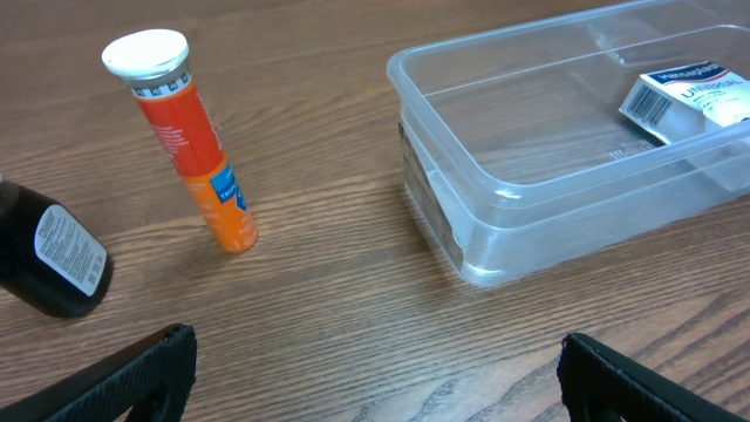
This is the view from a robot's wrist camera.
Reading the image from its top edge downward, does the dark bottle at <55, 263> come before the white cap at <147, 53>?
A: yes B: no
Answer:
B
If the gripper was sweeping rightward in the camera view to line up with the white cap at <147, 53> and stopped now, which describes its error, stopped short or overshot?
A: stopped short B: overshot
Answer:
B
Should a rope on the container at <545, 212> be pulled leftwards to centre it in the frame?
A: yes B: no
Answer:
A
